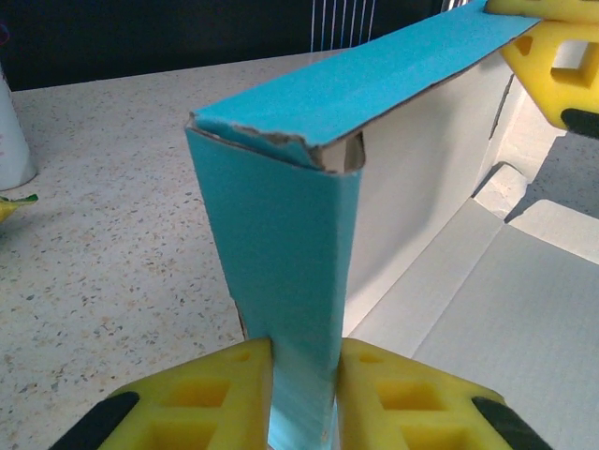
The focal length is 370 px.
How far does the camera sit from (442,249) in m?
0.219

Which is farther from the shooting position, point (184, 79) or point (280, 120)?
point (184, 79)

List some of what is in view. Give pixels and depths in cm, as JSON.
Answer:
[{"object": "base panel", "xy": [486, 310], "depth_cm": 19.0}, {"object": "table", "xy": [103, 234], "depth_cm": 22.1}, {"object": "long blue side wall", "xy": [374, 84], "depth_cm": 6.8}]

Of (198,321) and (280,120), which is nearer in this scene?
(280,120)

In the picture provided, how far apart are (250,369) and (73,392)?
122 millimetres

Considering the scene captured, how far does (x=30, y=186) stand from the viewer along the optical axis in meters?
0.254

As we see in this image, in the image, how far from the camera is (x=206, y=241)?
0.725 ft

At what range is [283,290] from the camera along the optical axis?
7.1 centimetres

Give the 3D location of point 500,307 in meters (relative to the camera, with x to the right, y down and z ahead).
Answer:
(0.107, 0.044, 0.192)

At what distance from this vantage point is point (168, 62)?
470mm

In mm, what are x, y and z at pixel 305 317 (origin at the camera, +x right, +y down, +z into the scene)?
(1, 18, 72)

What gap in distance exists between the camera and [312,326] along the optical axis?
0.237ft

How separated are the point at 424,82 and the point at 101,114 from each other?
357 millimetres

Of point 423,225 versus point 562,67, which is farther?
point 423,225

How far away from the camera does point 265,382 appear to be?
7.6 centimetres

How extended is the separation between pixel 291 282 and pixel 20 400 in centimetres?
15.0

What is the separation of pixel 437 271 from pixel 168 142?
23.5 centimetres

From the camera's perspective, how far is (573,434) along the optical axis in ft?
0.479
